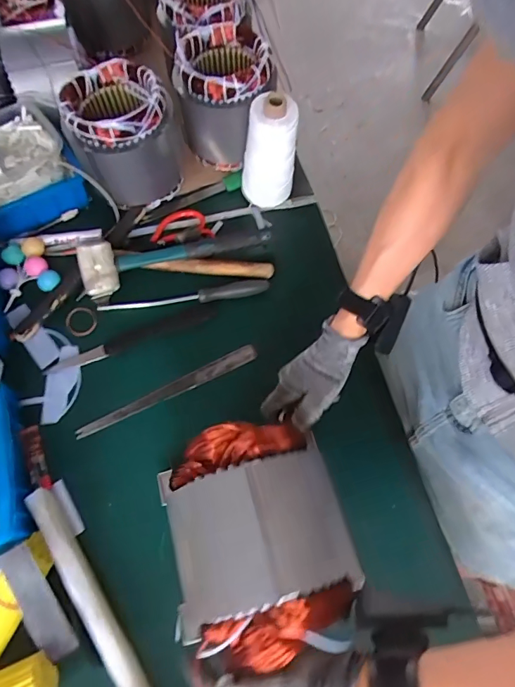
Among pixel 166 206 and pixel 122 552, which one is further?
pixel 166 206

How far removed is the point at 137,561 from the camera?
20.04 inches

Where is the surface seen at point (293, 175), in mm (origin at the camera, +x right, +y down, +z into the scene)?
(54, -256, 659)

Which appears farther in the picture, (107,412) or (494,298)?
(107,412)

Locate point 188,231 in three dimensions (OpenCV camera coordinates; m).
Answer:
(-0.107, -0.172, 0.668)

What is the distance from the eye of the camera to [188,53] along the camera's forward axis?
644 mm

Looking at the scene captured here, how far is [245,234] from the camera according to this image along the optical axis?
648 mm

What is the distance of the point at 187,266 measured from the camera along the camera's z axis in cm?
63.5

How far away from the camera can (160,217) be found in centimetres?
68.5

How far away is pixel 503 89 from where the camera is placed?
339 millimetres

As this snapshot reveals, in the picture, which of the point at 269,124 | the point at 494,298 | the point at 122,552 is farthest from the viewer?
the point at 269,124

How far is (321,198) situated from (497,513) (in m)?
1.536

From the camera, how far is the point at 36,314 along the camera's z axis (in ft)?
2.020

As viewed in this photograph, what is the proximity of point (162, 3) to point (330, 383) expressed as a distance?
2.081 ft

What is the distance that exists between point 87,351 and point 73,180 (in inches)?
10.59

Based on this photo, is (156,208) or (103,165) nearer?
(103,165)

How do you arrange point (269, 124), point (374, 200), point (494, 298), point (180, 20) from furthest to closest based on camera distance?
point (374, 200) > point (180, 20) > point (269, 124) > point (494, 298)

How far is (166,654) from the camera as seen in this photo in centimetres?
46.7

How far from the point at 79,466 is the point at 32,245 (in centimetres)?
32.5

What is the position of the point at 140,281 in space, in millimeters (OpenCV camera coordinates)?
(-171, -91, 629)

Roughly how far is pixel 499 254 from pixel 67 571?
1.777ft

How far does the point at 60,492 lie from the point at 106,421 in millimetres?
98

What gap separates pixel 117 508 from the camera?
52.7cm
